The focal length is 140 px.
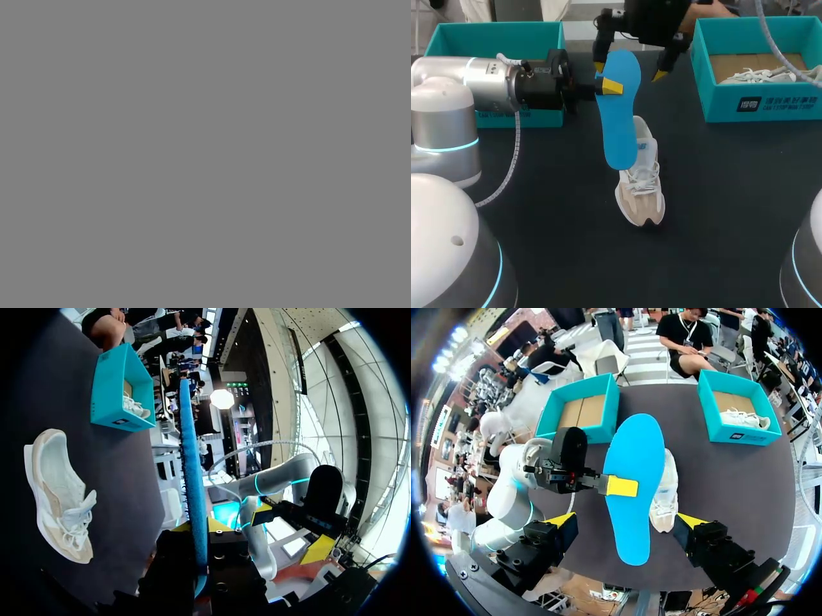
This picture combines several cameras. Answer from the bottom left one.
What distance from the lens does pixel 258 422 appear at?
237.99 inches

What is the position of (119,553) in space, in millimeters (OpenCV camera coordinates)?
(-302, 319, 337)

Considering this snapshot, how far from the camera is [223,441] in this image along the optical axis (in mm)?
6698

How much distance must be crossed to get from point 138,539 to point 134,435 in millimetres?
539

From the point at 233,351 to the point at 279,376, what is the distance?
2.902 meters

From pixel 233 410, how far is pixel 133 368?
646.9 cm

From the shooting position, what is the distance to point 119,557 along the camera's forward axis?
32.5cm

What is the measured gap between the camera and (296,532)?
1673mm

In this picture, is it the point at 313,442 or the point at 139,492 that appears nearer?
the point at 139,492

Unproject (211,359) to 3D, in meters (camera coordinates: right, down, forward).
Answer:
(0.367, -5.829, 5.793)

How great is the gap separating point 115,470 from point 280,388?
6.036 m

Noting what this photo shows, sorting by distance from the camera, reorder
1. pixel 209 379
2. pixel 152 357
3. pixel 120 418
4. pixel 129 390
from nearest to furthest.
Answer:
pixel 120 418
pixel 129 390
pixel 152 357
pixel 209 379

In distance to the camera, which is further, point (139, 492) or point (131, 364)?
point (139, 492)

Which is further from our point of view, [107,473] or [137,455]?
[137,455]

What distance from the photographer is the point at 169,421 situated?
7.294 ft

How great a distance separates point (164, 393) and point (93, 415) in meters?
1.823

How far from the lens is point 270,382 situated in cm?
450.3

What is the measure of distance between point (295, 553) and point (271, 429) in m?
5.020

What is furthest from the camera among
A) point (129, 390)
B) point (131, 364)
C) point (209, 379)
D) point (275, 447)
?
point (209, 379)

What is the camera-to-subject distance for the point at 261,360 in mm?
4362

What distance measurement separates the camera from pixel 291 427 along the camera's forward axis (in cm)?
470.9

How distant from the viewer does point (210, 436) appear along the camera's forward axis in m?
6.751

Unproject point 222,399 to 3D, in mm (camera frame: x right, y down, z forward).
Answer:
(707, -2548, 4815)
